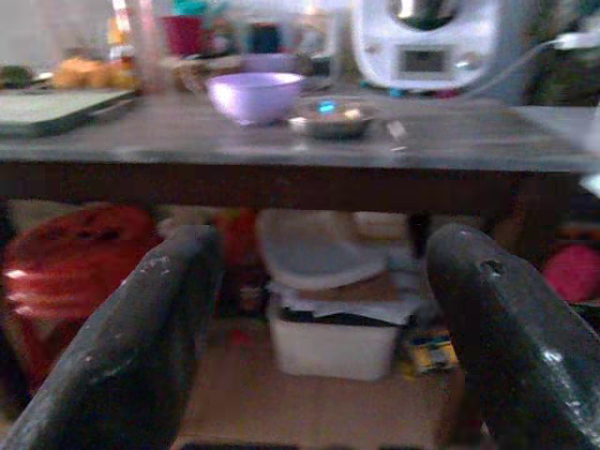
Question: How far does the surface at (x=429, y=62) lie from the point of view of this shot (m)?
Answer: The surface at (x=429, y=62) sits about 0.783 m away.

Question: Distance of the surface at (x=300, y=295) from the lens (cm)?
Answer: 86.5 cm.

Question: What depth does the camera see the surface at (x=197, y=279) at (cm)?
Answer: Maybe 7.9 cm.

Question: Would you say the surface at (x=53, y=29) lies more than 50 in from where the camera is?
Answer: no

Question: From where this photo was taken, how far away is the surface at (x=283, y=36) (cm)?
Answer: Estimated at 94.8 cm.

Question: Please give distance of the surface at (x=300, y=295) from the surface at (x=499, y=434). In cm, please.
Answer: I'd say 80.7 cm.

